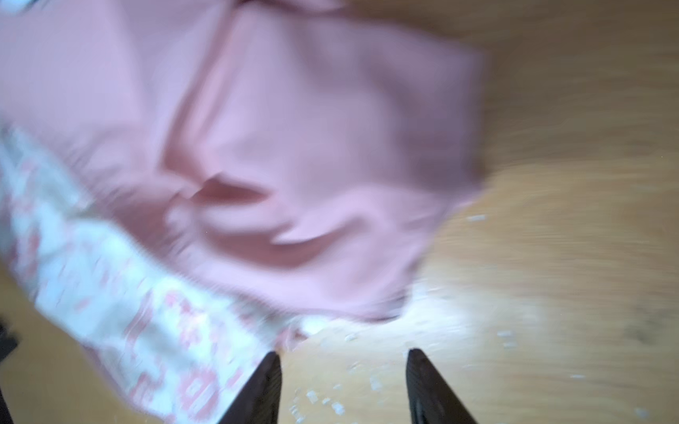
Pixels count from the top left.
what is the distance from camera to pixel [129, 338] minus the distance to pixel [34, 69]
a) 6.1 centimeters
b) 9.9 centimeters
b) 9.9 centimeters
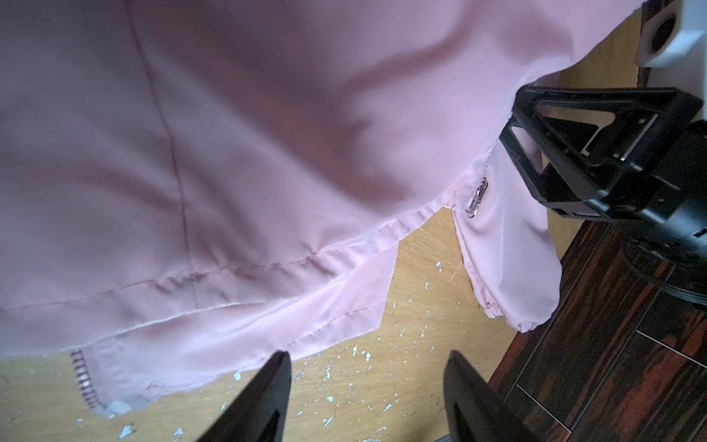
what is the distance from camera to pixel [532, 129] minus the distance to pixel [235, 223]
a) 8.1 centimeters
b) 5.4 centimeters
b) 5.4 centimeters
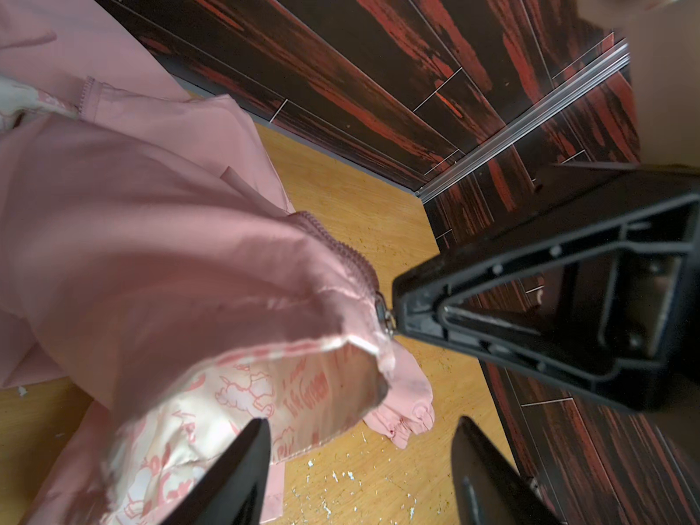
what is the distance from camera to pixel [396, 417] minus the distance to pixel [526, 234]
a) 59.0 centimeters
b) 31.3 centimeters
b) 31.3 centimeters
